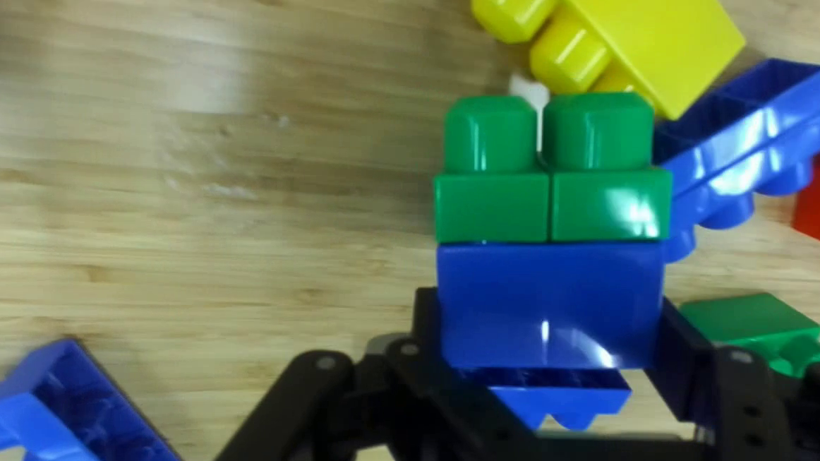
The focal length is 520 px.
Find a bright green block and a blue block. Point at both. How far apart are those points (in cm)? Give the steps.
Bright green block: at (490, 205), depth ≈ 14.6 cm
Blue block: at (550, 304), depth ≈ 15.1 cm
Offset across the image ≈ 3.3 cm
Depth offset = 15.1 - 14.6 = 0.5 cm
Total distance = √(offset across the image² + depth offset²) = √(3.3² + 0.5²) = 3.3 cm
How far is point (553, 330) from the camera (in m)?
0.15
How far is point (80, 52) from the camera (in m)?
0.17
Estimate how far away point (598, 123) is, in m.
0.14
